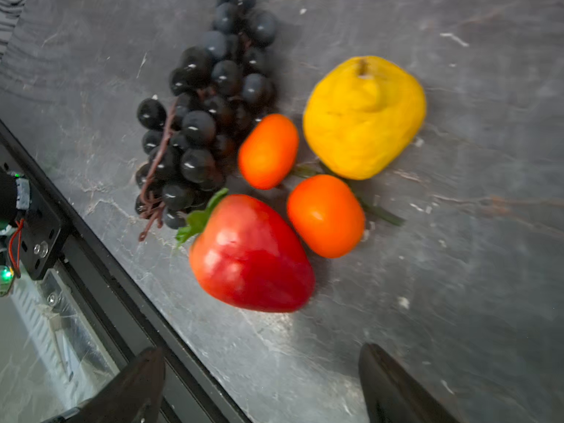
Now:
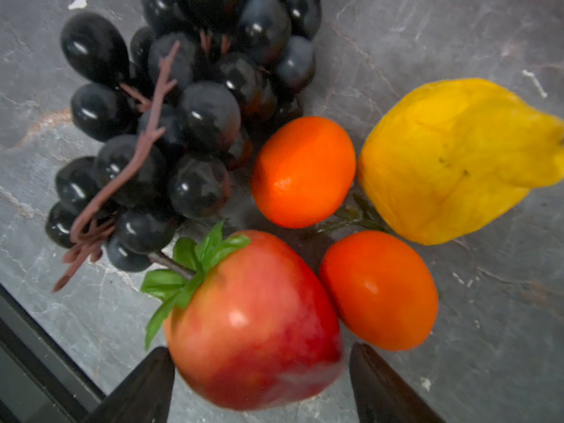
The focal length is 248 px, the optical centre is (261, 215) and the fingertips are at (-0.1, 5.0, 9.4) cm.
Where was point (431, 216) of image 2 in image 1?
[342, 152]
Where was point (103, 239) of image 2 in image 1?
[160, 210]
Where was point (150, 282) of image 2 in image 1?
[182, 231]
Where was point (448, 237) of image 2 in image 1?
[370, 167]
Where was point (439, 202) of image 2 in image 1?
[340, 140]
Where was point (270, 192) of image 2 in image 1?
[244, 166]
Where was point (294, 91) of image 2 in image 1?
[260, 105]
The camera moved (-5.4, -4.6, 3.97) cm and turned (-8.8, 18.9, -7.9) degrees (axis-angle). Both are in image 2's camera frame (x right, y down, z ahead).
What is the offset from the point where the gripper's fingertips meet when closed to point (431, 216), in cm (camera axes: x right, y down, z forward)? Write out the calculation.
Match in image 1: (342, 152)
Lens distortion: small
Without the rotation = (342, 152) rotated by (8.8, -18.9, 7.9) degrees = (270, 120)
Shift in x = 270 − 431 = -161 px
Pixels from centre = 270 − 261 = 9 px
Depth = (focal length × move right − pixels from centre × move ahead) / shift = (248 × (-5.4) − 9 × 3.97) / (-161) = (-1339.2 − 35.73) / (-161) = -1374.93 / (-161) = 8.5 cm
Right of the camera = (x − centre x) × depth / focal length = (431 − 261) × 8.5 / 248 = 5.8 cm
Down from the camera = (y − centre y) × depth / focal length = (216 − 215) × 8.5 / 248 = 0.0 cm
From the fingertips = (right, down, depth) − fingertips = (5.8, 0.0, 8.5) − (-0.1, 5.0, 9.4) = (5.9, -5.0, -0.9) cm
Between the fingers? no
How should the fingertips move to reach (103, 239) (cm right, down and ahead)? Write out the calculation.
Match in image 1: (160, 210)
Lens distortion: small
Without the rotation = (160, 210) rotated by (8.8, -18.9, 7.9) degrees = (46, 141)
Shift in y = 141 − 239 = -98 px
Pixels from centre = 141 − 215 = -74 px
Depth = (focal length × move down − pixels from centre × move ahead) / shift = (248 × (-4.6) − (-74) × 3.97) / (-98) = (-1140.8 − (-293.78)) / (-98) = -847.02 / (-98) = 8.6 cm
Right of the camera = (x − centre x) × depth / focal length = (103 − 261) × 8.6 / 248 = -5.5 cm
Down from the camera = (y − centre y) × depth / focal length = (239 − 215) × 8.6 / 248 = 0.8 cm
From the fingertips = (right, down, depth) − fingertips = (-5.5, 0.8, 8.6) − (-0.1, 5.0, 9.4) = (-5.4, -4.2, -0.8) cm
Between the fingers? no
